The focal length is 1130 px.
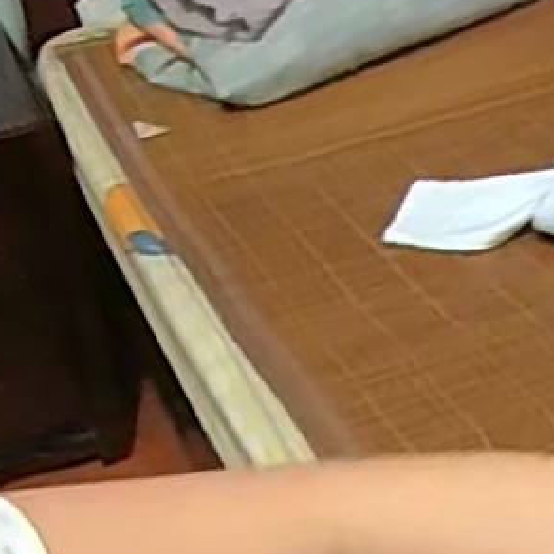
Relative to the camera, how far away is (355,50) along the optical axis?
1.24 meters

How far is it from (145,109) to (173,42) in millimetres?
81

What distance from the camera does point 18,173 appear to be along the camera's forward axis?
112.3cm

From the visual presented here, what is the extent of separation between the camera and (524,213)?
0.94 meters

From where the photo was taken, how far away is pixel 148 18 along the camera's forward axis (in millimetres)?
1264

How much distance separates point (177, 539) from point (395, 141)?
80.0 centimetres

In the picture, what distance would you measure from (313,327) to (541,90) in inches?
18.62

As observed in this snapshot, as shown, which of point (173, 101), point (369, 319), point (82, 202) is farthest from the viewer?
point (173, 101)

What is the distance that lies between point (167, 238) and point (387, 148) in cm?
24.0

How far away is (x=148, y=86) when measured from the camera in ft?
4.11

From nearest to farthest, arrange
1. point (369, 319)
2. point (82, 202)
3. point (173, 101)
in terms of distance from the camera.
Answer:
point (369, 319)
point (82, 202)
point (173, 101)

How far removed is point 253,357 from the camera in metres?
0.87

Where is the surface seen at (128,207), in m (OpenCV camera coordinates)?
(-0.139, -0.065, 1.065)

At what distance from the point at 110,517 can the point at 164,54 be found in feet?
3.14

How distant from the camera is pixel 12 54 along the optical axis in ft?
4.64

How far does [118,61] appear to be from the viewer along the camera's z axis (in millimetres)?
1301

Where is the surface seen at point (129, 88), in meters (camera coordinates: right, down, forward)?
(-0.166, -0.214, 1.277)

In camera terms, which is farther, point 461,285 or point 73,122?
point 73,122

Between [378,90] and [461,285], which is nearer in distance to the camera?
[461,285]

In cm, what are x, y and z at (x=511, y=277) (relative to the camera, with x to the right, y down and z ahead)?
(18.8, 0.1, 89.7)

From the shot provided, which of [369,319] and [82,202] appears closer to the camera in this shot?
[369,319]

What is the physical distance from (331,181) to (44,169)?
289mm

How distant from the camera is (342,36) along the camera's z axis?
1.23 metres
